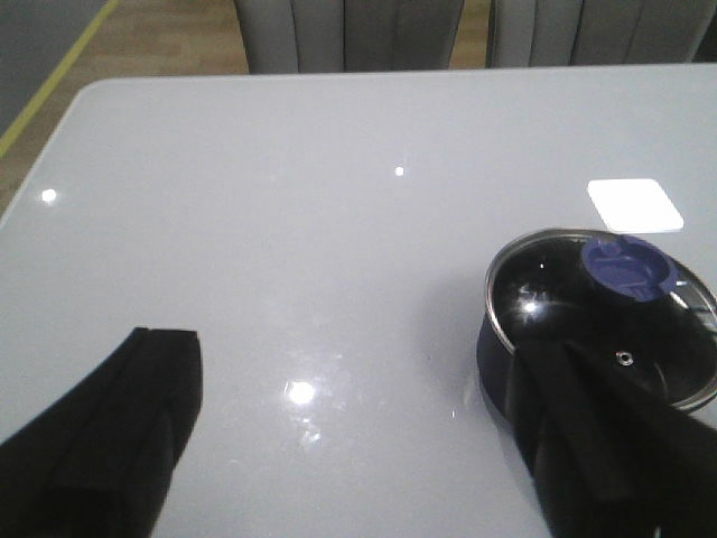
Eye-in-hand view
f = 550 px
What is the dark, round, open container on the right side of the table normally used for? It is normally used for cooking food.
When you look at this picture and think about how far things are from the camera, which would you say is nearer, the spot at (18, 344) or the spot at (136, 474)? spot at (136, 474)
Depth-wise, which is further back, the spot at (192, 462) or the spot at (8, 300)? spot at (8, 300)
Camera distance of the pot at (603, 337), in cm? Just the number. 37.6
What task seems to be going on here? Moving a blue object into or out of a pot
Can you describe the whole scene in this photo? A glossy white table fills most of the view, with a dark round pot on the right holding a round blue object. A white square lies near the pot, and two dark gripper fingers reach in from the bottom edge. Behind the table, grey seats and a brown floor can be seen.
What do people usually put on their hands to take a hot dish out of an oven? Oven mitts
